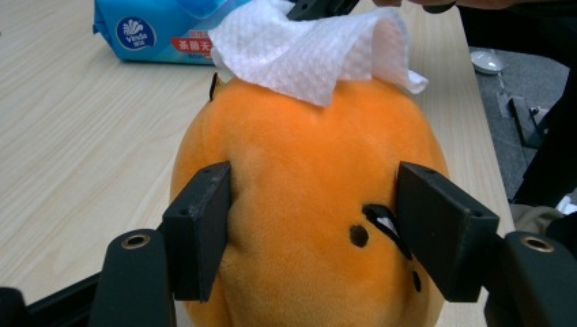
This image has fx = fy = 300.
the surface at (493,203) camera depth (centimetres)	19.1
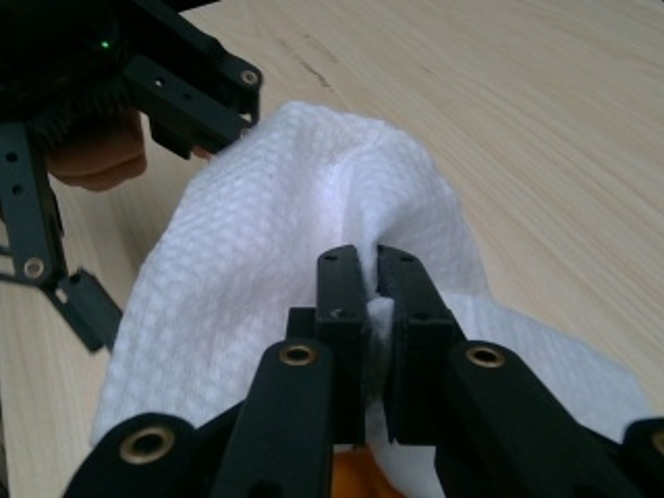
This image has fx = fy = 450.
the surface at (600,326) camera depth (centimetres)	22.9
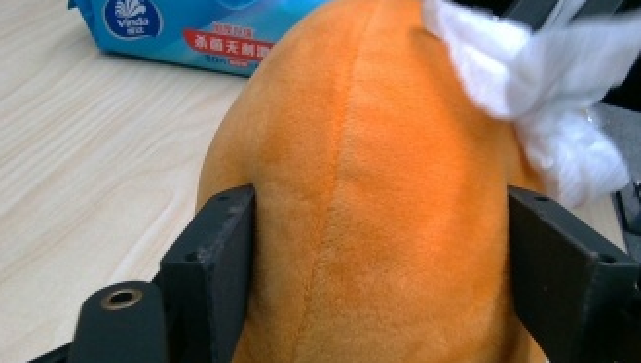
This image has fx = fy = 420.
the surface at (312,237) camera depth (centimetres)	7.8
